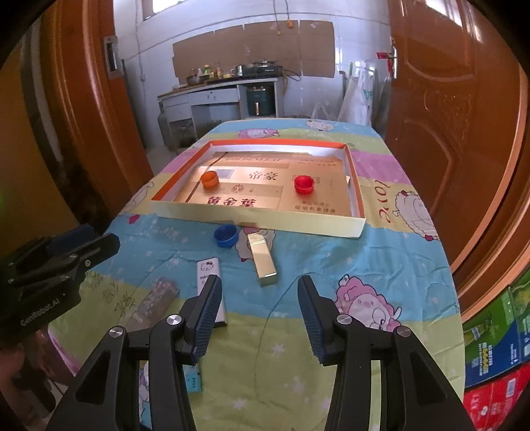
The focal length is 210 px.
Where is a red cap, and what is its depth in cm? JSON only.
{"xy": [304, 184], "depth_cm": 30.7}
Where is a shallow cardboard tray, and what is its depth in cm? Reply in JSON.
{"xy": [258, 220], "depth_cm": 25.2}
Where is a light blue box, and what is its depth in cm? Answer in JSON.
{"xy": [192, 378], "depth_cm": 12.9}
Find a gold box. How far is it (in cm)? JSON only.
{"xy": [262, 263], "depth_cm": 20.4}
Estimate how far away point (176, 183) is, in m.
0.337
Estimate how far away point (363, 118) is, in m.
1.183
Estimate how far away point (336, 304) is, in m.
0.178
